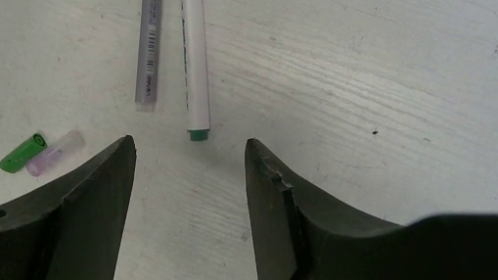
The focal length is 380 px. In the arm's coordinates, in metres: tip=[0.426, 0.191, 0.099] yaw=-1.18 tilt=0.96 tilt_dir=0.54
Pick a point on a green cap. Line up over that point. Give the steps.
Green cap: at (21, 154)
Going straight down, the gripper lands at: (223, 141)
Offset right in the picture ≈ -0.130 m
Offset up in the picture ≈ -0.009 m
Picture right, in the arm's axes = (cos(yaw), sin(yaw)) = (cos(-1.18), sin(-1.18)) = (0.381, -0.925)
Picture up, in the arm's axes = (-sin(yaw), cos(yaw)) = (0.925, 0.381)
Move = offset right × picture right + offset up × picture up = -0.130 × (0.381, -0.925) + (-0.009) × (0.925, 0.381) = (-0.058, 0.117) m
Goal = tip + move = (0.426, 0.191) + (-0.058, 0.117) = (0.368, 0.308) m
Length of the move = √((-0.058)² + 0.117²) = 0.131 m
Lined up before the move (within 0.02 m)? 0.131 ≥ 0.02, so no
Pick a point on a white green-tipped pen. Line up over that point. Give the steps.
White green-tipped pen: at (196, 51)
Going straight down, the gripper lands at: (223, 141)
Offset right in the picture ≈ -0.016 m
Offset up in the picture ≈ 0.053 m
Picture right, in the arm's axes = (cos(yaw), sin(yaw)) = (cos(-1.18), sin(-1.18)) = (0.381, -0.925)
Picture up, in the arm's axes = (-sin(yaw), cos(yaw)) = (0.925, 0.381)
Move = offset right × picture right + offset up × picture up = -0.016 × (0.381, -0.925) + 0.053 × (0.925, 0.381) = (0.043, 0.035) m
Goal = tip + move = (0.426, 0.191) + (0.043, 0.035) = (0.469, 0.226) m
Length of the move = √(0.043² + 0.035²) = 0.055 m
Lined up before the move (within 0.02 m)? 0.055 ≥ 0.02, so no
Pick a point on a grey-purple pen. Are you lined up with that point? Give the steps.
Grey-purple pen: at (149, 46)
Going straight down, the gripper lands at: (223, 141)
Offset right in the picture ≈ -0.043 m
Offset up in the picture ≈ 0.057 m
Picture right, in the arm's axes = (cos(yaw), sin(yaw)) = (cos(-1.18), sin(-1.18)) = (0.381, -0.925)
Picture up, in the arm's axes = (-sin(yaw), cos(yaw)) = (0.925, 0.381)
Move = offset right × picture right + offset up × picture up = -0.043 × (0.381, -0.925) + 0.057 × (0.925, 0.381) = (0.036, 0.061) m
Goal = tip + move = (0.426, 0.191) + (0.036, 0.061) = (0.462, 0.252) m
Length of the move = √(0.036² + 0.061²) = 0.071 m
Lined up (within 0.02 m)? 0.071 ≥ 0.02, so no
